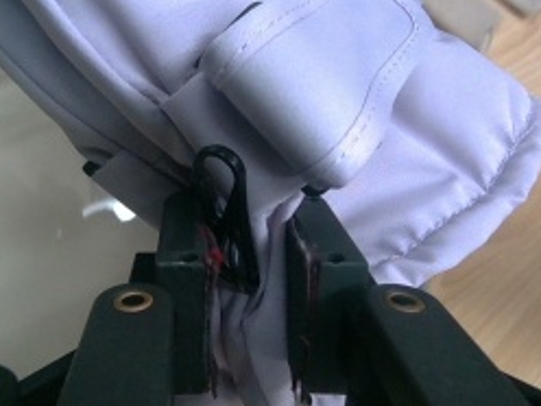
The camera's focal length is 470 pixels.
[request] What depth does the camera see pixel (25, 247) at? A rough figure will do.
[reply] Around 22 cm.
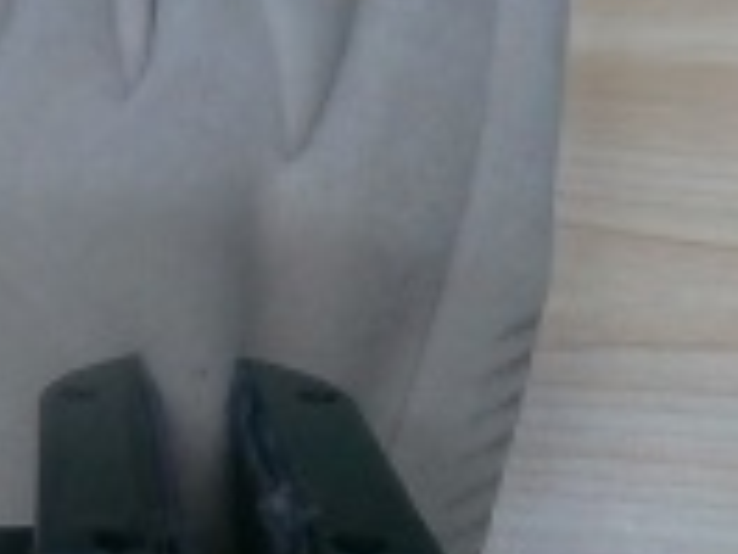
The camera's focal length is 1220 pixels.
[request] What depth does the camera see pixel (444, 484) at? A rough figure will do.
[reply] Around 14 cm.
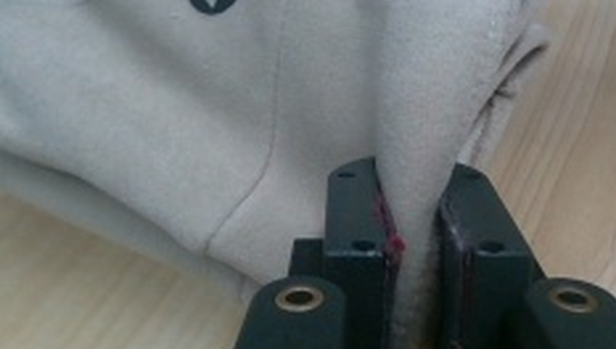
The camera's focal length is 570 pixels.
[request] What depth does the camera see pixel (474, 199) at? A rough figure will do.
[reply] Around 9 cm.
